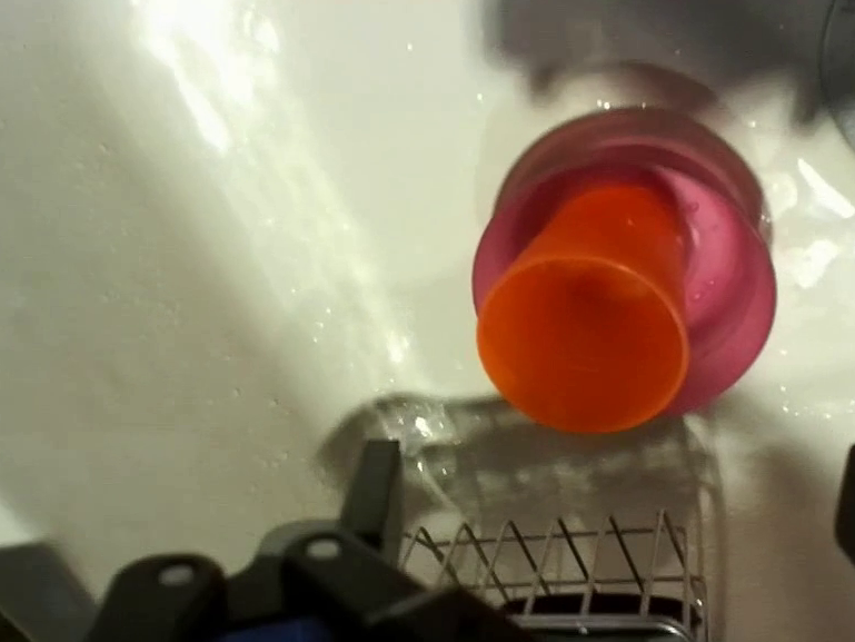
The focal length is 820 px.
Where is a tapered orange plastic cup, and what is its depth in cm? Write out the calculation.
Pixel: (585, 352)
Opposite edges: (578, 191), (585, 431)
Apparent span = √((585 - 578)² + (431 - 191)²) = 240 px
Real span ≈ 9.1 cm
Depth = focal length · real span / apparent span = 820 · 9.1 / 240 = 31.1 cm
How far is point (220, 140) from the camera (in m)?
0.373
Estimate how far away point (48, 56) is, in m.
0.328
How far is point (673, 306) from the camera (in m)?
0.272
